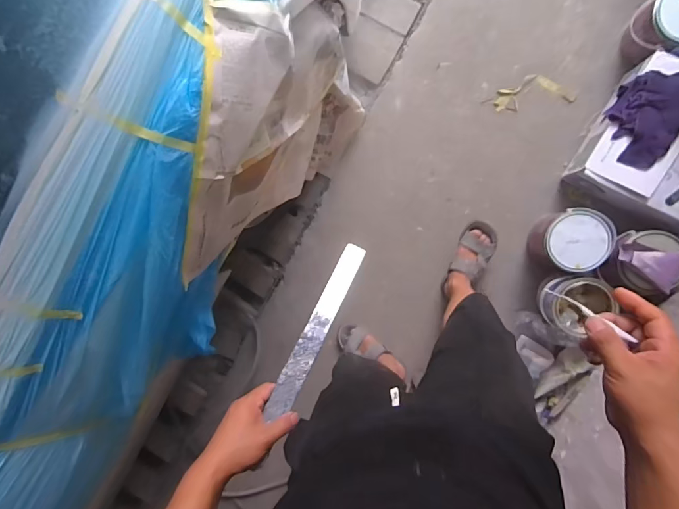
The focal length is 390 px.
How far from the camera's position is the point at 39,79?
0.517 meters

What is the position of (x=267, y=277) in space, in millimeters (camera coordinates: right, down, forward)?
(-268, 87, 1442)

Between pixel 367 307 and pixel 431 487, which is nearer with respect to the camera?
pixel 431 487

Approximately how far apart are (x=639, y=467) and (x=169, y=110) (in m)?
0.703

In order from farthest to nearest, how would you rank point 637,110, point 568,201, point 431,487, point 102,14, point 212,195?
point 568,201 > point 637,110 > point 212,195 > point 102,14 > point 431,487

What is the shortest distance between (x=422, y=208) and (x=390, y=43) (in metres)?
0.539

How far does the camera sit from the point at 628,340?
0.395 metres

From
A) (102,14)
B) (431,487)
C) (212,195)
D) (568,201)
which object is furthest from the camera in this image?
(568,201)

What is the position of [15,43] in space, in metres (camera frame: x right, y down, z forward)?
(-0.420, -0.274, 0.503)

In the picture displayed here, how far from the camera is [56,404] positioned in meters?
0.684

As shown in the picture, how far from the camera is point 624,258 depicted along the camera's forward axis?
100.6 centimetres

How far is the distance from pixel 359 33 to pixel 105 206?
101.8cm

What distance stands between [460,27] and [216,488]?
52.96 inches

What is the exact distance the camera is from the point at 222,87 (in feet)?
1.978

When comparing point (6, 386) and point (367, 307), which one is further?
point (367, 307)

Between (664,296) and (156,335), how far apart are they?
1.268 meters

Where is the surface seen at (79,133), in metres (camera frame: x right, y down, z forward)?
(-0.355, -0.166, 0.530)

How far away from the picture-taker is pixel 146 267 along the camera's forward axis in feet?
2.165

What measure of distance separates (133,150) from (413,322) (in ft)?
3.111

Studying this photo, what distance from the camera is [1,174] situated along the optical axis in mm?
518

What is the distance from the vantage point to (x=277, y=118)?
829 mm

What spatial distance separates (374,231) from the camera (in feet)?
4.195
